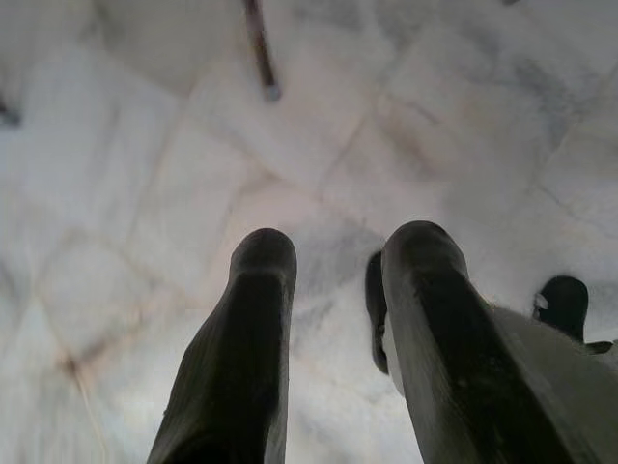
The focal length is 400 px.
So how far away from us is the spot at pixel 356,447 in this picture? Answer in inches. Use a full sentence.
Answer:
The estimated depth of the spot at pixel 356,447 from the camera is 23.4 inches.
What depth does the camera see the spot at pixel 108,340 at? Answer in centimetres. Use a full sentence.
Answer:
The camera sees the spot at pixel 108,340 at a depth of 62.8 centimetres.
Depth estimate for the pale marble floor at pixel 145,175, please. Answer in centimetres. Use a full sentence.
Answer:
From the viewpoint of this photo, the pale marble floor at pixel 145,175 is 62.1 centimetres away.
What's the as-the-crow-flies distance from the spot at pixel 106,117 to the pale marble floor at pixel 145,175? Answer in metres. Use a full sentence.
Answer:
The spot at pixel 106,117 and the pale marble floor at pixel 145,175 sit about 0.114 metres from each other.
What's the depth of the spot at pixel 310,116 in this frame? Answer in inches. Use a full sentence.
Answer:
The spot at pixel 310,116 sits 23.3 inches from the camera.
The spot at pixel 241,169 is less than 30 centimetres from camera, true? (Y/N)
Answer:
N
